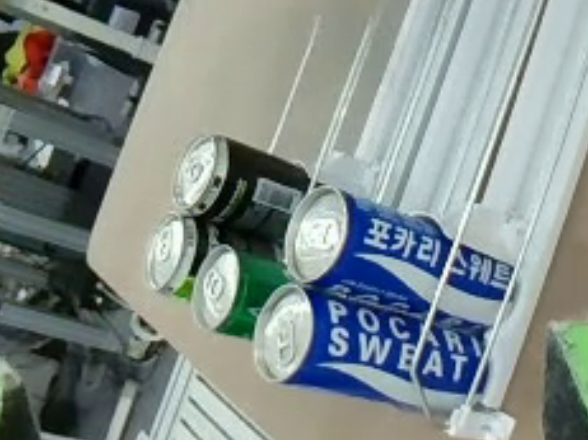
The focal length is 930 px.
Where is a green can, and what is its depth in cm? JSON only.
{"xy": [238, 281], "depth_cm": 52.5}
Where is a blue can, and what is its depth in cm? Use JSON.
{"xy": [362, 250], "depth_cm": 46.0}
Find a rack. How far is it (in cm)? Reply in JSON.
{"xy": [487, 39], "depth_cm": 63.2}
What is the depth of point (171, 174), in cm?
98.3
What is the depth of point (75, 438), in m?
3.039
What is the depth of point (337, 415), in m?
0.634
